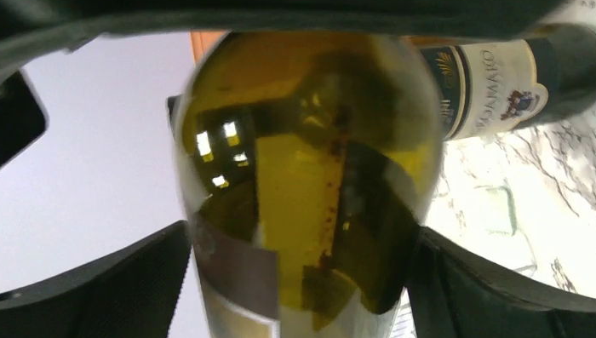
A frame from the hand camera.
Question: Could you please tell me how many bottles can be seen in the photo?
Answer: There are two bottles in view.

Question: How far back from the lens is the point at x=503, y=65 (inches)? Digits only.
Answer: 8.8

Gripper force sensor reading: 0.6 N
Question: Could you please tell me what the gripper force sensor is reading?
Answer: The gripper force sensor is reading 0.6 N.

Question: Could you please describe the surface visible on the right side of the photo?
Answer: It is a pale surface with grey, marble-like veining.

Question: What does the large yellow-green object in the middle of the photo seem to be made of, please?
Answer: It seems to be made of glass.

